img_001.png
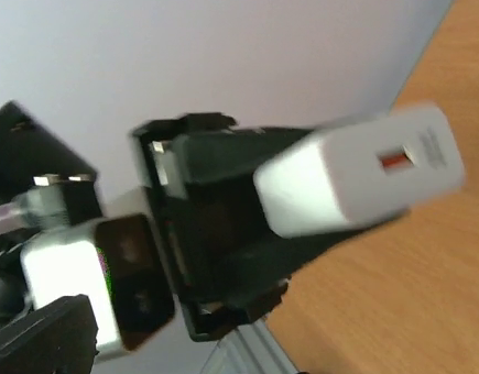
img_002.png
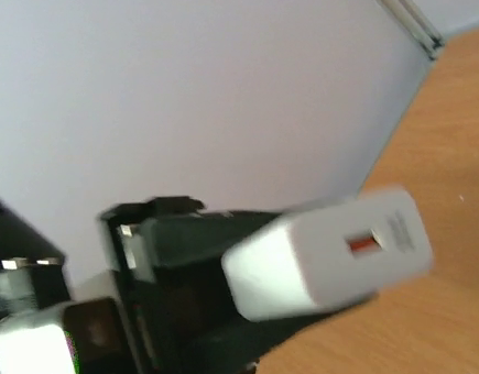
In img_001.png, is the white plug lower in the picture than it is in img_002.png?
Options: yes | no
no
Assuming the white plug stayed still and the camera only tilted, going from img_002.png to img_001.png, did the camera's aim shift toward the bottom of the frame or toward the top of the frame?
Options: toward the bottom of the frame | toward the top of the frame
toward the bottom of the frame
